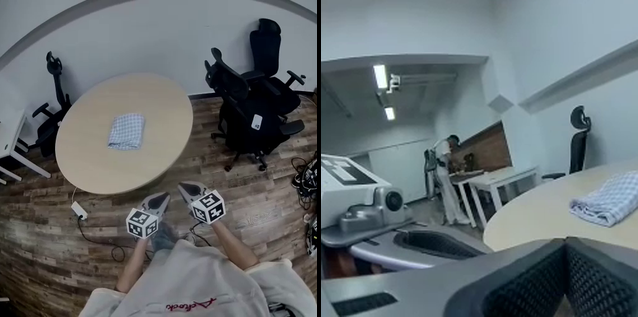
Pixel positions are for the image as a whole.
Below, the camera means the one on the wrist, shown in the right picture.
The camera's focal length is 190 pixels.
Question: Checking: how far is the pants near 613,196 from my camera right now? A rough figure will do. Write numbers in words.
Answer: forty-four centimetres

Question: Find the real distance, not the image one, between the pants near 613,196 and pixel 572,130. A rough figure will do. Write numbers in words.
Answer: one hundred thirty-six centimetres

Question: Let me know the depth of pixel 428,115. A rough figure will do. Write numbers in words.
Answer: six hundred fifty-two centimetres

Question: Which is further into the scene, pixel 607,60 or pixel 535,106?
Answer: pixel 535,106

Question: I'm trying to tell which is farther from the camera, pixel 523,106 or pixel 572,130.
Answer: pixel 523,106

Question: how far apart pixel 428,115 and pixel 523,106
A rough figure will do. Write numbers in words.
Answer: four hundred ninety centimetres

Question: What's the z-distance of pixel 452,217 from the camera? A rough figure will do. Write numbers in words.
Answer: three hundred thirty-six centimetres

Question: What's the depth to pixel 513,46? A rough figure will do. Write numbers in words.
Answer: two hundred centimetres

